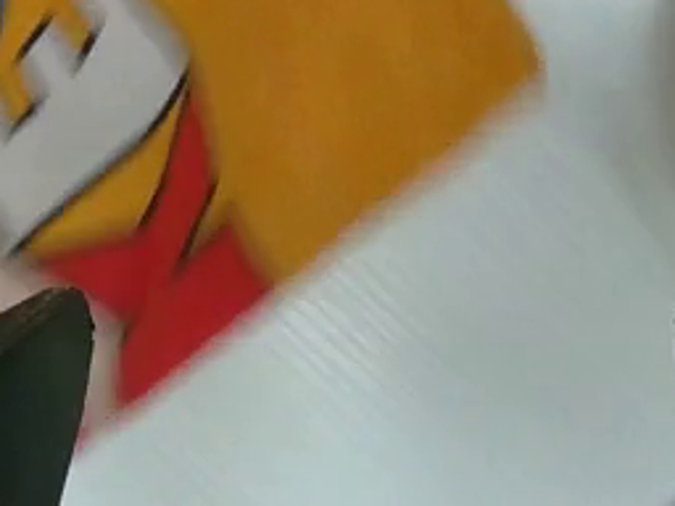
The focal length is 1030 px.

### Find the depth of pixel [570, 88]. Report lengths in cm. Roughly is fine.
34

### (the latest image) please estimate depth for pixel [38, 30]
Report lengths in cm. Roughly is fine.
31

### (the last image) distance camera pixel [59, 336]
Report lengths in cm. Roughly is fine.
14

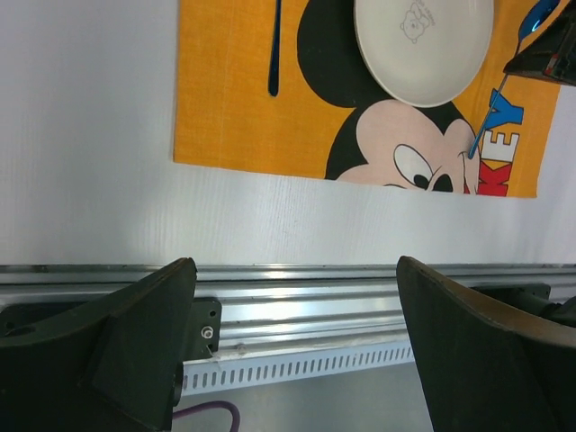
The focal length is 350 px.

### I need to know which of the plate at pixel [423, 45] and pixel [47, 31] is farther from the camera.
plate at pixel [423, 45]

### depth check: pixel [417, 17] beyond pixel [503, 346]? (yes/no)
yes

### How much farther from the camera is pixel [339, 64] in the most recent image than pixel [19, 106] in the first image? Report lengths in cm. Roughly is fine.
7

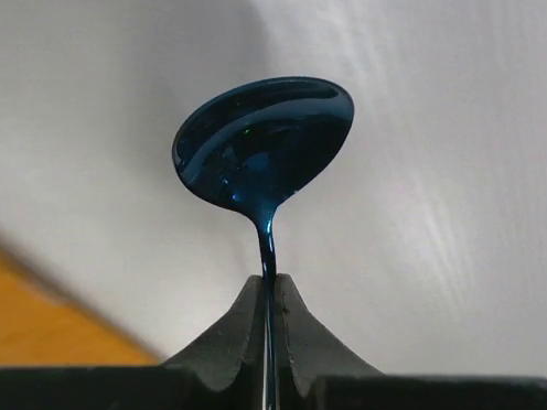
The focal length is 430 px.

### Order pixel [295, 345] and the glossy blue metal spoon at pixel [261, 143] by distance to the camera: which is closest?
pixel [295, 345]

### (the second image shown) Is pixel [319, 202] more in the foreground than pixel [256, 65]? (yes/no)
no

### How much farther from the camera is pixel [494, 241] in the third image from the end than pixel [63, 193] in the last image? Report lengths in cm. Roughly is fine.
20

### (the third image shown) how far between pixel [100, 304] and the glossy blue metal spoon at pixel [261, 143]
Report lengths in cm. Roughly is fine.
11

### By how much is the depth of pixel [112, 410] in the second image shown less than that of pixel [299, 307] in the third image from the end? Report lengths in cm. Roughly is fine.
27

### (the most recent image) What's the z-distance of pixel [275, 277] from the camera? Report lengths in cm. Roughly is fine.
14

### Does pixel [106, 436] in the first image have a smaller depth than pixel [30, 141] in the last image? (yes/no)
no

